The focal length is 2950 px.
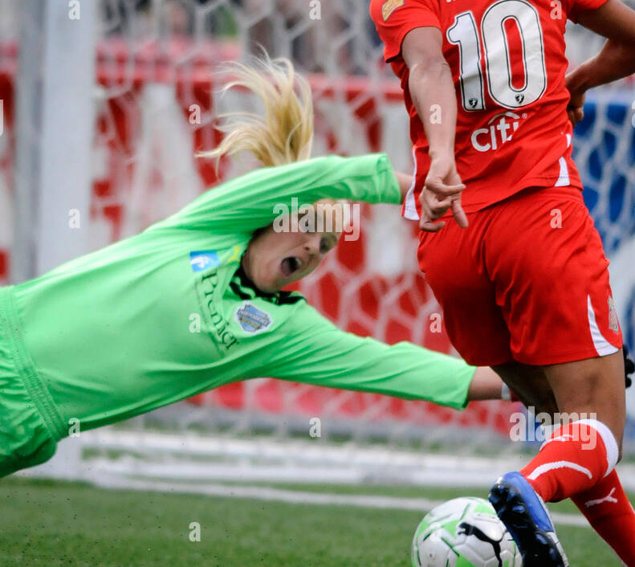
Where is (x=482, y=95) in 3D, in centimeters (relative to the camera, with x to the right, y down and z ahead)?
(38, -44, 684)

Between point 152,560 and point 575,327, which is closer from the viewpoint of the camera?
point 575,327

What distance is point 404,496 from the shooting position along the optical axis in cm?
1212

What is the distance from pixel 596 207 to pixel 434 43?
280 inches

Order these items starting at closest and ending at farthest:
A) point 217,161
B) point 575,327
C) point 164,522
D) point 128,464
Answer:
point 575,327 < point 217,161 < point 164,522 < point 128,464

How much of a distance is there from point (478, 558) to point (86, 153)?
4094 millimetres

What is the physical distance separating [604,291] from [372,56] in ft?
26.6

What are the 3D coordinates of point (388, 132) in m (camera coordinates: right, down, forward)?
(0.34, -0.73, 14.19)

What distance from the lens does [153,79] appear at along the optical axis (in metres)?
14.2

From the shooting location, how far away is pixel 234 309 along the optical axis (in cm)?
772

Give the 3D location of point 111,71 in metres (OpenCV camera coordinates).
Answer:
(-0.97, -1.00, 14.00)

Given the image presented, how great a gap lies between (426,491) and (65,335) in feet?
16.8

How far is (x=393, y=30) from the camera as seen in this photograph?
22.0ft

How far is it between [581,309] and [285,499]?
16.6 feet

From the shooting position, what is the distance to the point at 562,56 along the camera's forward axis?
23.0ft

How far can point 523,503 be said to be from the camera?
238 inches

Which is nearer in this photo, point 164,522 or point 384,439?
point 164,522

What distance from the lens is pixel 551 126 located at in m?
6.96

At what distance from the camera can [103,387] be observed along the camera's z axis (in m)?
7.56

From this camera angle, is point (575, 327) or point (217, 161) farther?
point (217, 161)

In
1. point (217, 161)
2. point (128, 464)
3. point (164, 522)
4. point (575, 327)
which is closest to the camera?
point (575, 327)

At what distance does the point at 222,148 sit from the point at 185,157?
614 cm

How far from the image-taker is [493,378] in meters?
8.16
